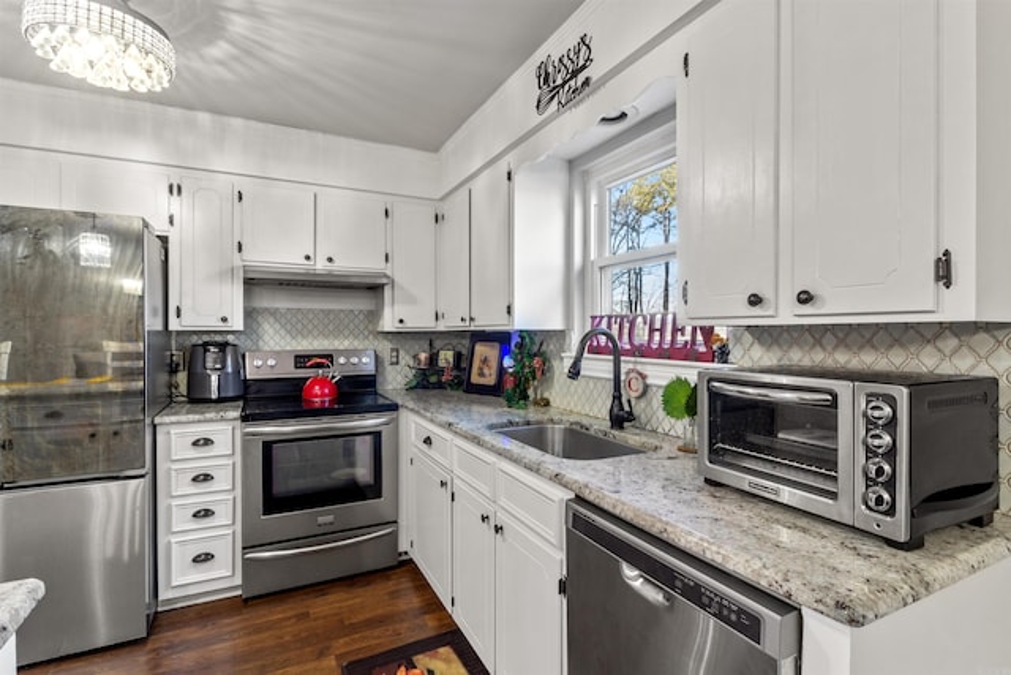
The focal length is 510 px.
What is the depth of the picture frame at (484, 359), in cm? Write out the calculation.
Opposite edges: (492, 331), (484, 395)
Real span: about 38.8 cm
Span in the image = sqrt((492 - 484)^2 + (395 - 331)^2) = 64 px
Distance from the camera = focal length * real span / span in the image = 510 * 38.8 / 64 = 309.2 cm
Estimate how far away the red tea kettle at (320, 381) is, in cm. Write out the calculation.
Opposite edges: (319, 357), (319, 404)
Real span: about 27.7 cm
Span in the image = 404 - 357 = 47 px
Distance from the camera = focal length * real span / span in the image = 510 * 27.7 / 47 = 300.6 cm
